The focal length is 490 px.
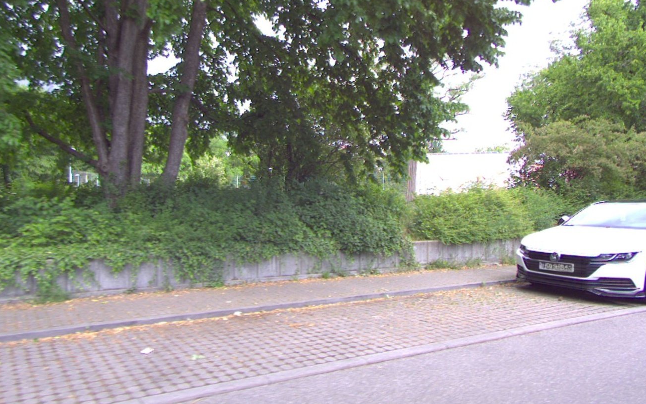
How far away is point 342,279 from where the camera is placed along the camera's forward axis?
7.93m

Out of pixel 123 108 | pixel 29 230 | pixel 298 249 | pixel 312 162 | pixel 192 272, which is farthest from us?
pixel 312 162

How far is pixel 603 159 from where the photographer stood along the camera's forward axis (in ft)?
46.0

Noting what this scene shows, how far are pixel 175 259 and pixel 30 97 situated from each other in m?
6.47

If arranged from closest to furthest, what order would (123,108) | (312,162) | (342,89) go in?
1. (123,108)
2. (342,89)
3. (312,162)

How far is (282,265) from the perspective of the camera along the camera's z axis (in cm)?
806

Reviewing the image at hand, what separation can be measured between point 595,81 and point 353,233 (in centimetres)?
1710

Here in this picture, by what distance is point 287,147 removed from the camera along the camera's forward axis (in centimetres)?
1380

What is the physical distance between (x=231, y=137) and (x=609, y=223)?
8.79m

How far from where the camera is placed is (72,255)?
241 inches

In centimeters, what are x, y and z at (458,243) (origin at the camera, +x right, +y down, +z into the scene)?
(268, 80, 1026)

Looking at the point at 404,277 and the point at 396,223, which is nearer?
the point at 404,277

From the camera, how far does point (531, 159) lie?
1518 cm

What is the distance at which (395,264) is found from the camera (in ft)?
30.2

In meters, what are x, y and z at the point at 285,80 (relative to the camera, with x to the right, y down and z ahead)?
(-0.85, -2.63, 10.96)

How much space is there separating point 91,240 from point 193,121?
5218mm

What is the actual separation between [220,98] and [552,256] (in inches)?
333

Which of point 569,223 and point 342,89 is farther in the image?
point 342,89

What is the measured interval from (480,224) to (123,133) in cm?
746

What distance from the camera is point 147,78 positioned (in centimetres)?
1140

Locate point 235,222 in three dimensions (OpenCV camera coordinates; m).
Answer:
(-1.40, 0.32, 7.70)

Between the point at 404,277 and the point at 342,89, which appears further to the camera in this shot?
the point at 342,89

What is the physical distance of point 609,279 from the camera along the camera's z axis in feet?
23.6
